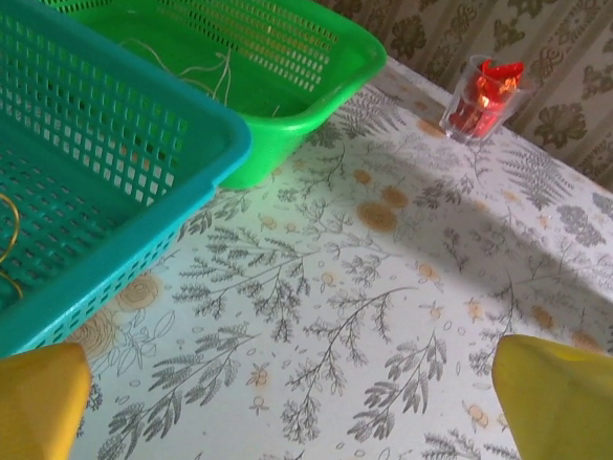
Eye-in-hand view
Determine whether the green basket at x=301, y=58 is within 0.18 meters of the end-effector fingertips. -> no
How much left-right adjustment before the fingers are lined up with the teal basket at x=105, y=150, in m? Tell me briefly. -> Best guess: 0.131 meters to the left.
What depth does the camera see the teal basket at x=105, y=150 at, in m? Tell me briefly. -> 0.294 meters from the camera.
